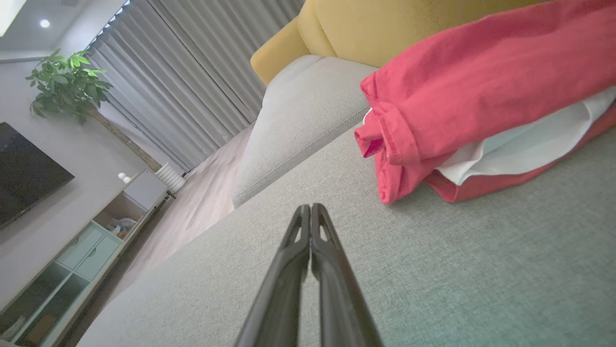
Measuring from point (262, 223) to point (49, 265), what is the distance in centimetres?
224.4

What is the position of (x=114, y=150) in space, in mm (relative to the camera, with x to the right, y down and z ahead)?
(-2466, -545, 2952)

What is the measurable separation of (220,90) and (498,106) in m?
3.75

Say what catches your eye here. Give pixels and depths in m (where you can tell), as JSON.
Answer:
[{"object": "dark television", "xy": [24, 169]}, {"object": "low cabinet", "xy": [92, 241], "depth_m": 1.880}, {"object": "leafy plant", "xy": [68, 82], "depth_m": 2.283}]

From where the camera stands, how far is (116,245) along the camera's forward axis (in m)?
2.02

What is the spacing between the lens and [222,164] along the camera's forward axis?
2.75 m

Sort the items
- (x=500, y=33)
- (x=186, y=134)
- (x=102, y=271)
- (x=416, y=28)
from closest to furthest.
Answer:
(x=500, y=33) < (x=416, y=28) < (x=102, y=271) < (x=186, y=134)

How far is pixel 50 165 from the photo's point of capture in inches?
83.35

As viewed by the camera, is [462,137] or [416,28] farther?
[416,28]

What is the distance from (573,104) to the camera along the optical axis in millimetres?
144

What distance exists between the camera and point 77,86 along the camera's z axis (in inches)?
95.86

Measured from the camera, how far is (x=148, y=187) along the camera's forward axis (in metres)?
2.65

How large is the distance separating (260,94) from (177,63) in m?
1.14

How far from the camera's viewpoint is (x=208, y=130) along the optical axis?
3597 mm

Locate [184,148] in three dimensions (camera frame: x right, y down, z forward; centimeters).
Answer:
(-193.8, -70.1, 369.3)

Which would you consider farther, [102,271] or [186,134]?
[186,134]

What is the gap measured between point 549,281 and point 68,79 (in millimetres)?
3612

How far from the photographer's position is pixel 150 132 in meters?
3.54
